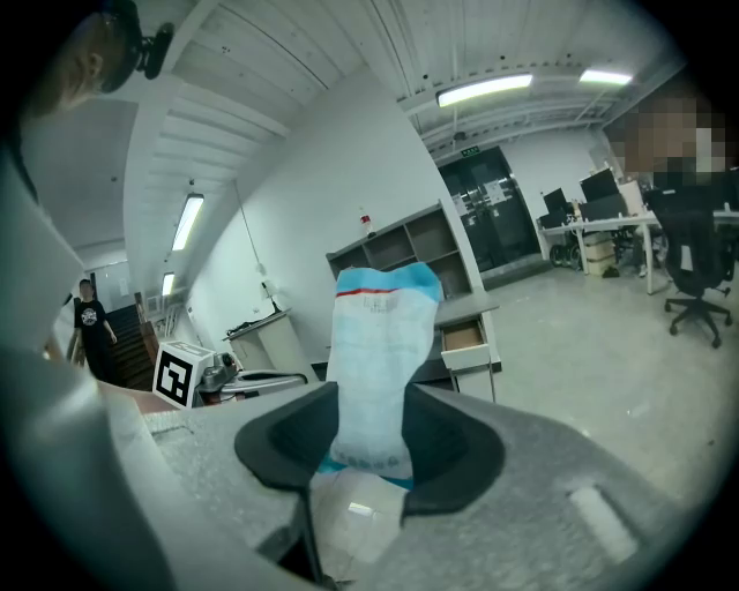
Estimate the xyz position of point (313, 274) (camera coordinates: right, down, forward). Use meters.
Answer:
(-0.523, -0.197, 1.507)

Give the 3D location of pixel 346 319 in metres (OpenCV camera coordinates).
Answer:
(-0.016, 0.015, 0.109)

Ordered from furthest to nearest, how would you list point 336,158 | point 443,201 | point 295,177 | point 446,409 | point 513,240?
point 513,240
point 295,177
point 336,158
point 443,201
point 446,409

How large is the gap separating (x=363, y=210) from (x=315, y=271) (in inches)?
26.62

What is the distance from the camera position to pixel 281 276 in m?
1.67

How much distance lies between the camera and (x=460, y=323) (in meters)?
0.87

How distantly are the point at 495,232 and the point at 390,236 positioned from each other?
310.7 centimetres

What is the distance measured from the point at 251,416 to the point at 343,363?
5.9cm

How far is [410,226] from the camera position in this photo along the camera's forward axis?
1.14 m

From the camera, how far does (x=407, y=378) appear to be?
0.320ft

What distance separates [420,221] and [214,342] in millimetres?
4366

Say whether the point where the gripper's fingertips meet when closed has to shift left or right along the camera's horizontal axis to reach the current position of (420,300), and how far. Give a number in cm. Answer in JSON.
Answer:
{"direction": "right", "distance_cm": 3.8}

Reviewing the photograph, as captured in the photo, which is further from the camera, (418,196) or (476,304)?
(418,196)

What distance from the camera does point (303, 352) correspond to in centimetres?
144.9

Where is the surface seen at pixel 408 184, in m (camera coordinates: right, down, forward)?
(0.250, -0.770, 1.060)

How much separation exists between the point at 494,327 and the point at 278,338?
2217 millimetres

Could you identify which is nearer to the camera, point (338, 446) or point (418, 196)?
point (338, 446)

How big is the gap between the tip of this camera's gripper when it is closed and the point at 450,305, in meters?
0.95

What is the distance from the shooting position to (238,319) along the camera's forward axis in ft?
7.17

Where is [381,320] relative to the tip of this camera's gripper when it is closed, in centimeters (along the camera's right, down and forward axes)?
(1.3, -3.8, 0.1)

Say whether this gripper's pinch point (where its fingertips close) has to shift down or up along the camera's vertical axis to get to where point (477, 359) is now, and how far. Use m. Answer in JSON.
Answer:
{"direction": "down", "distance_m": 0.225}

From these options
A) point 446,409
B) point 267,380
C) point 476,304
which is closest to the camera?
point 446,409

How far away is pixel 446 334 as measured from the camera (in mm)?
868

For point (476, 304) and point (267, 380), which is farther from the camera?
point (476, 304)

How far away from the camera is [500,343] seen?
4.721 ft

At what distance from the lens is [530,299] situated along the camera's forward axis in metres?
1.89

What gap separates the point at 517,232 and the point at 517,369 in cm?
314.8
